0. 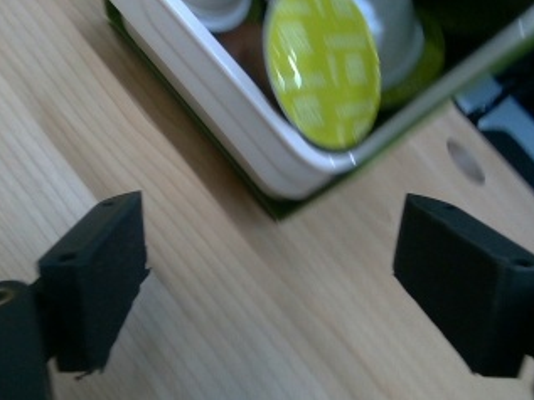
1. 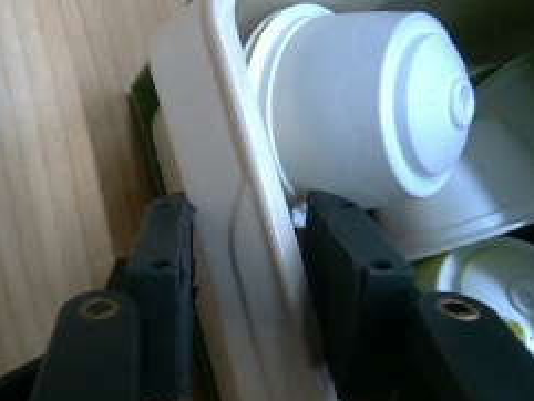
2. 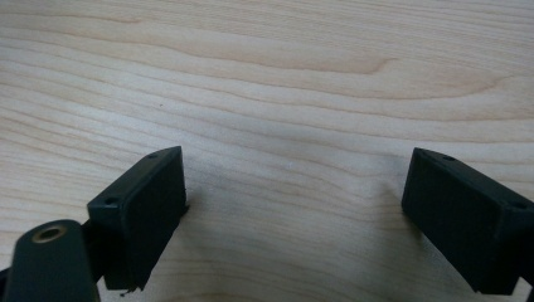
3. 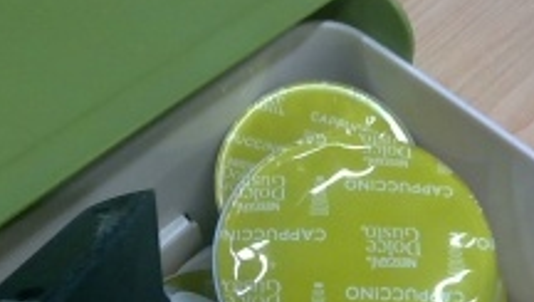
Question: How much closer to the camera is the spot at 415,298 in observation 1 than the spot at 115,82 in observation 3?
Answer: 1.6 in.

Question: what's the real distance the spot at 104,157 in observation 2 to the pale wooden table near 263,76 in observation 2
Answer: 3.0 in.

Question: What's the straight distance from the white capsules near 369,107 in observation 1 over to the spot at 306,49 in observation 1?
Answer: 0.8 in.

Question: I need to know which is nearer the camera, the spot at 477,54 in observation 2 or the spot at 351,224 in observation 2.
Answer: The spot at 351,224 in observation 2.

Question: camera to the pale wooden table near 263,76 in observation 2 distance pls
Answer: 5.1 in.

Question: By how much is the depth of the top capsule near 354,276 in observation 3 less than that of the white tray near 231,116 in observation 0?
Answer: 1.0 in.

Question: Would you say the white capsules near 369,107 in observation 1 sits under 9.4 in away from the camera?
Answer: Yes.

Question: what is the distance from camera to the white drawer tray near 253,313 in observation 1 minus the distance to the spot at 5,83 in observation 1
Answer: -1.0 in.

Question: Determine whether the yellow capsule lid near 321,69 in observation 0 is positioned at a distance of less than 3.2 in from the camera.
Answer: No.

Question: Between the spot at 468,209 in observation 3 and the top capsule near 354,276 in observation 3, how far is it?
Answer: 1.1 in.

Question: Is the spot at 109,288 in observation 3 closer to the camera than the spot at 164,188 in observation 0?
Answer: Yes.

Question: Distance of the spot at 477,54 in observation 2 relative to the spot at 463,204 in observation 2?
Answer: 4.3 in.

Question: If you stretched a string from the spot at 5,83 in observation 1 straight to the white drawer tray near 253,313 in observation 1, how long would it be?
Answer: 3.4 in.

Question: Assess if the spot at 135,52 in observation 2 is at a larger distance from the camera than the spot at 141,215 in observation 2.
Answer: Yes.

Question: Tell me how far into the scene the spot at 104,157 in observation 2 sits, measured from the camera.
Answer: 4.3 in.

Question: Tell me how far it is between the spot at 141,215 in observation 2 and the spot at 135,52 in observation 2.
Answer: 4.1 in.

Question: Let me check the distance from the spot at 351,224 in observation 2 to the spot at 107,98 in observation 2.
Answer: 4.6 in.

